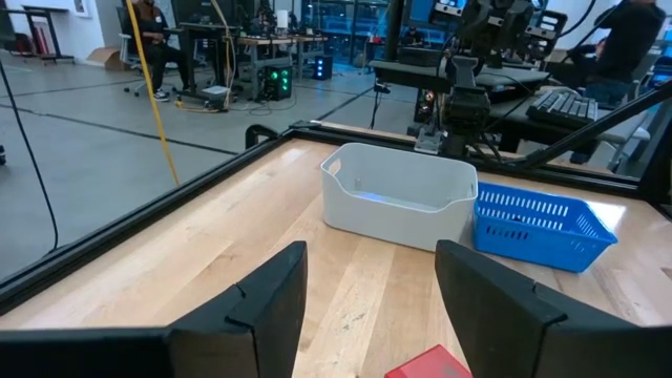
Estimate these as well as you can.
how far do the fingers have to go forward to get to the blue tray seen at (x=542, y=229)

9.9 inches.

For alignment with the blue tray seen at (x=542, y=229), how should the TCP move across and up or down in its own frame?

Right by 8.7 inches and down by 4.5 inches.

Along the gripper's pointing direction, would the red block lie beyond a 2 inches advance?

Yes.

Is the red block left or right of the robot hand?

Right.

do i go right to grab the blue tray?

Yes.

